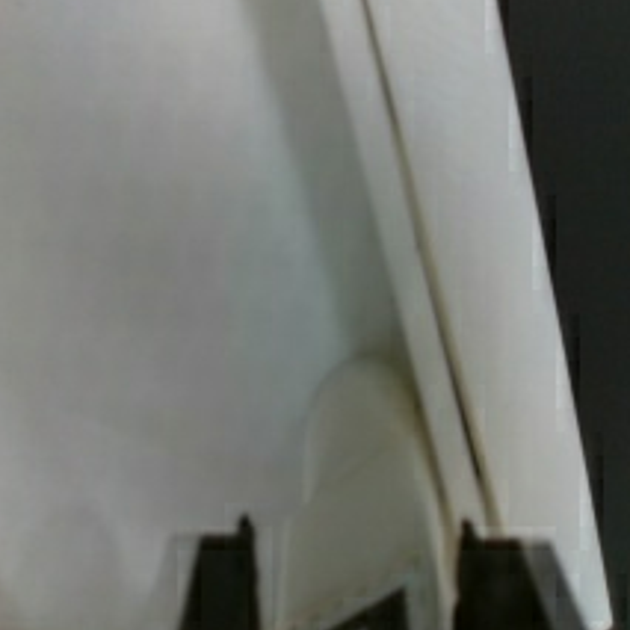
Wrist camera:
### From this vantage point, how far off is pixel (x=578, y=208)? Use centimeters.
12.2 centimeters, roughly.

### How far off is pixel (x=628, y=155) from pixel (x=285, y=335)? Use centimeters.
Close to 9.3 centimeters.

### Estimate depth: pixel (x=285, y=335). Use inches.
It's about 4.9 inches away.

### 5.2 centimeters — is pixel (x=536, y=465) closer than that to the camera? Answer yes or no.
No.

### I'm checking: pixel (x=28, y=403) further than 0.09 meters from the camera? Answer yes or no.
Yes.

